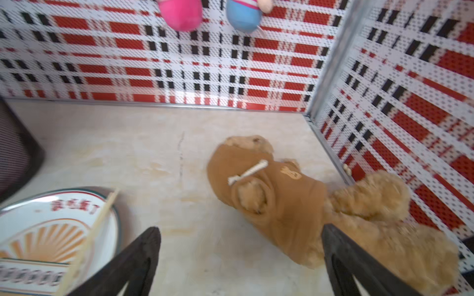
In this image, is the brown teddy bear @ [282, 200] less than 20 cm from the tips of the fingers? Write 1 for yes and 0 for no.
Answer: 1
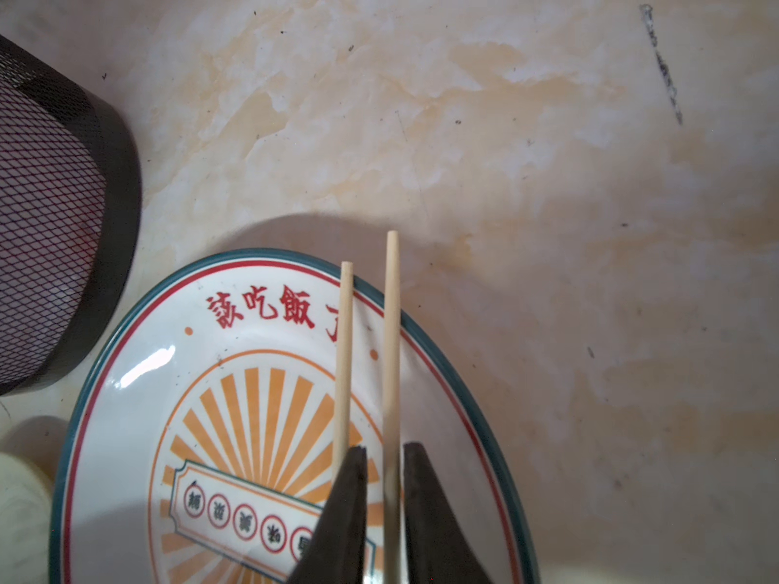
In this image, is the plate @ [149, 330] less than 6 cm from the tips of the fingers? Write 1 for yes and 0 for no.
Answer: 0
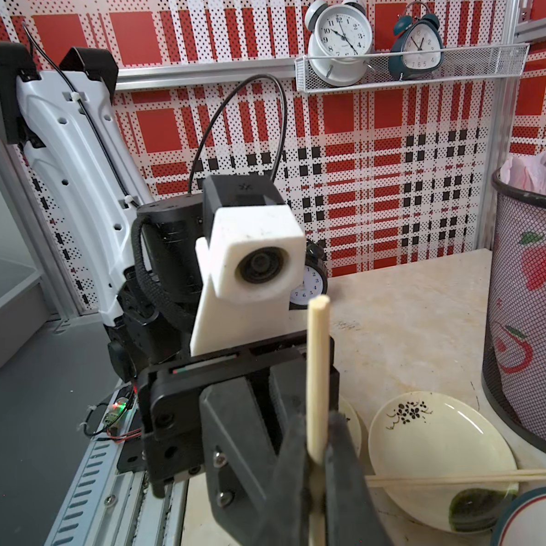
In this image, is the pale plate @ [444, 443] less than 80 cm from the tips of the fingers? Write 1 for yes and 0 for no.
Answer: 1
